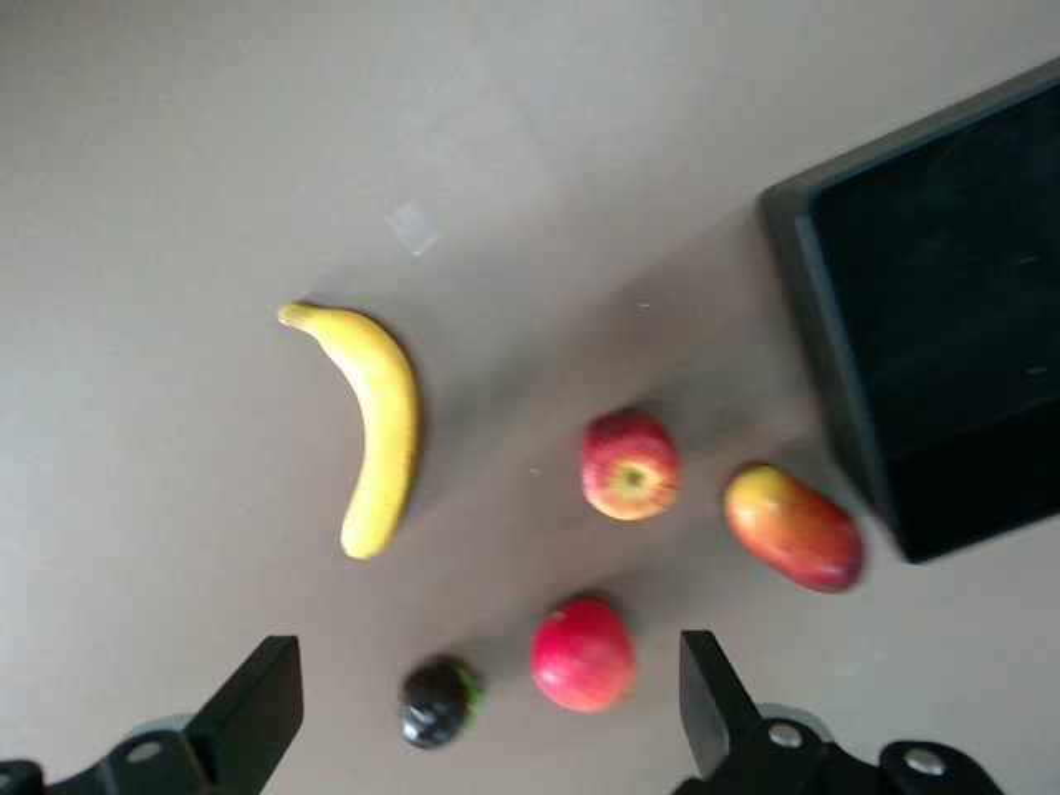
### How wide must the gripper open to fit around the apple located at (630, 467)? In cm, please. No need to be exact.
about 6 cm

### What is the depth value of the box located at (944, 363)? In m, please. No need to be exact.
about 0.45 m

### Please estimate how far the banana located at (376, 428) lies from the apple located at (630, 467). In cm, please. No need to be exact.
about 17 cm

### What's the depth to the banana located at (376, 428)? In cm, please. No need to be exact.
about 43 cm

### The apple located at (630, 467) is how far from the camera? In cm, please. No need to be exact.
about 41 cm

